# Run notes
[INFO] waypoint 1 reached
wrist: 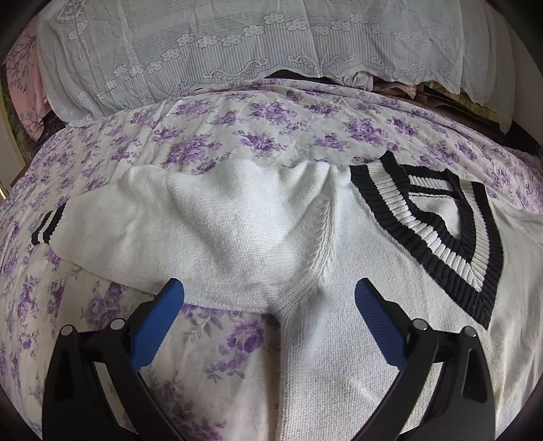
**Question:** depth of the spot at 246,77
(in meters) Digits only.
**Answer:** 0.447

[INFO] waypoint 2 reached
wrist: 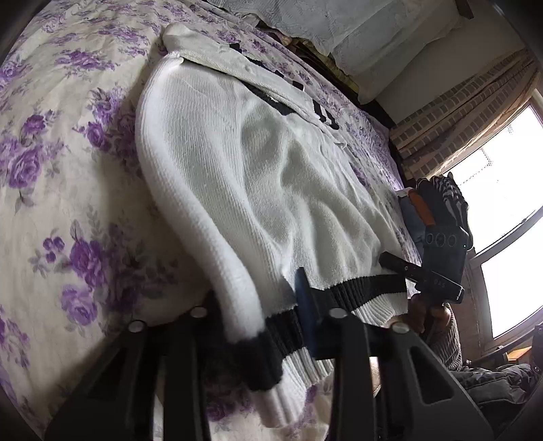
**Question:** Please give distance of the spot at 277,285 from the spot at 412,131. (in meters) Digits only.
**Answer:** 0.953

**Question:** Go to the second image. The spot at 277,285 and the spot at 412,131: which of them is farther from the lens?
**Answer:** spot at 412,131

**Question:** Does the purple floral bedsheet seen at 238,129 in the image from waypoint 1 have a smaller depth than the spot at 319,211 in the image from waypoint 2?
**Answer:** No

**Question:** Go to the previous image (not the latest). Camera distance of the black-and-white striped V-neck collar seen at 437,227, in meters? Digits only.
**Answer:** 0.147

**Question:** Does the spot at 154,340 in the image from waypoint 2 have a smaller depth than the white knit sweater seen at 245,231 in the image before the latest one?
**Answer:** Yes

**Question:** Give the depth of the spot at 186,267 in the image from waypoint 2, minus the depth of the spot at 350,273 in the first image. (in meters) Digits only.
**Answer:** -0.035

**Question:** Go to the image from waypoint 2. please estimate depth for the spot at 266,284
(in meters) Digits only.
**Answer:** 0.101

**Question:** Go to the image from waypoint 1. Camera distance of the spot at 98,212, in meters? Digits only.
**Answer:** 0.165

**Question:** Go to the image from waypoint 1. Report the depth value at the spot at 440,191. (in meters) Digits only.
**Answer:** 0.195

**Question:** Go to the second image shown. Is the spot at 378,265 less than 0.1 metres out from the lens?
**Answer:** No

